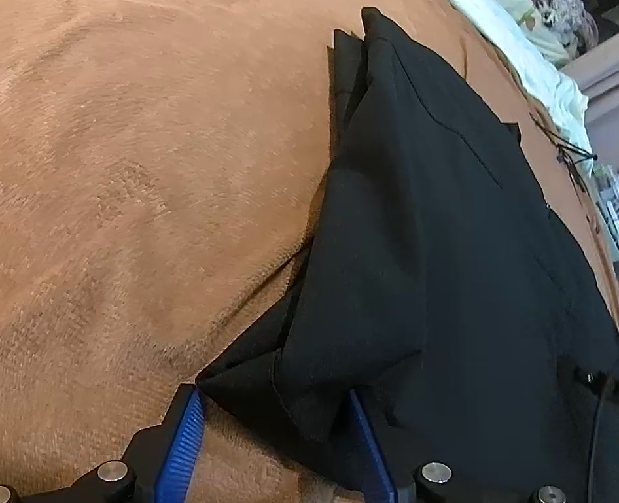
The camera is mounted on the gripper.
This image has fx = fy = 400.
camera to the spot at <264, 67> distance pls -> The spot at <264, 67> sits 0.202 metres from the camera.
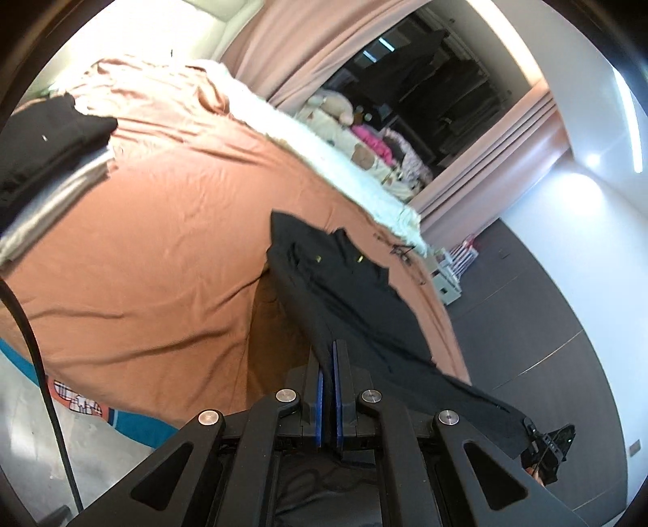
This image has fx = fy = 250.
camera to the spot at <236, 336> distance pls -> The spot at <236, 336> sits 0.334 metres from the camera.
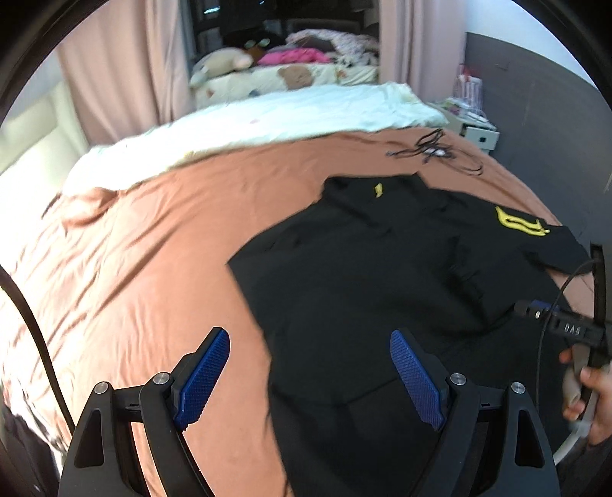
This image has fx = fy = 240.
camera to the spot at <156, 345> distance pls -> The spot at <156, 345> sits 0.281 metres from the camera.
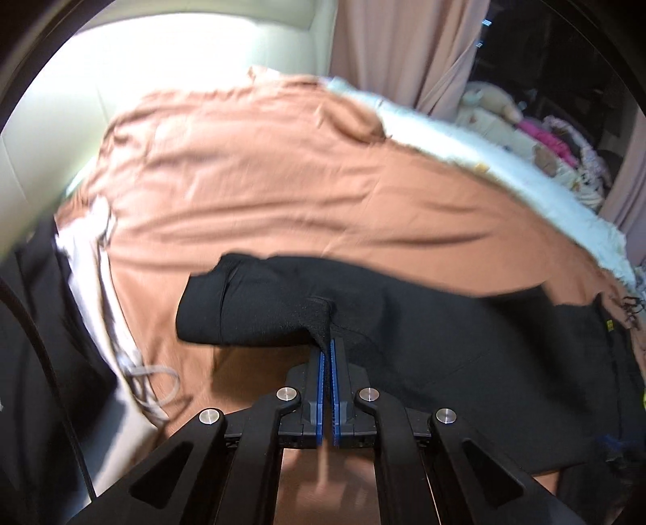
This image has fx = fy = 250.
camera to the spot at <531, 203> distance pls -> The spot at <531, 203> sits 0.501 metres from the camera.
